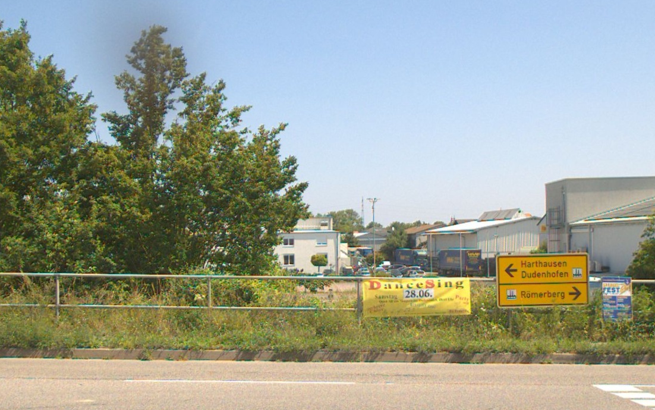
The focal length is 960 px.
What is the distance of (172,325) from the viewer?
18.9 metres

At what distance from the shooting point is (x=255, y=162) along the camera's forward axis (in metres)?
23.4

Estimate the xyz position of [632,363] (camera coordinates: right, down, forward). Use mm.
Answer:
(5081, 2512, 15967)

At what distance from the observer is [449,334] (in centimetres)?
1859

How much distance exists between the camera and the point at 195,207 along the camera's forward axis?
21165mm

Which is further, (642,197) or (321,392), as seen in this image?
(642,197)

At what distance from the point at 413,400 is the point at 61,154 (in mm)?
15985

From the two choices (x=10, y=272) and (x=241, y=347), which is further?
(x=10, y=272)

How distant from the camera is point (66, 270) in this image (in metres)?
20.4

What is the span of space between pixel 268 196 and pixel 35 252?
598cm

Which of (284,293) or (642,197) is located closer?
(284,293)

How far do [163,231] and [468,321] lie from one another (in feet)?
26.2

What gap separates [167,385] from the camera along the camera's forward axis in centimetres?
1177

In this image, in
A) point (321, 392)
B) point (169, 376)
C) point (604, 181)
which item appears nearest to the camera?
point (321, 392)

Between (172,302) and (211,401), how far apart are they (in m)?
9.57

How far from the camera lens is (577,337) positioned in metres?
16.5

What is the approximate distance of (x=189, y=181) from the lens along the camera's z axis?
67.1 ft

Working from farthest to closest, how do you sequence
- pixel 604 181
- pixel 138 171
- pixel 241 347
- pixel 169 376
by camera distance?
pixel 604 181, pixel 138 171, pixel 241 347, pixel 169 376

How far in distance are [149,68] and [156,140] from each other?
169cm

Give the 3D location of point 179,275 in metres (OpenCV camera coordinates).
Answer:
(-2.96, 1.34, 19.05)

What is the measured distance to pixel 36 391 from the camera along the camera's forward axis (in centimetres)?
1115

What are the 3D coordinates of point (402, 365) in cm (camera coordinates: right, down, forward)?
(117, 240, 1495)

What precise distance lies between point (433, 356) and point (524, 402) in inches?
215
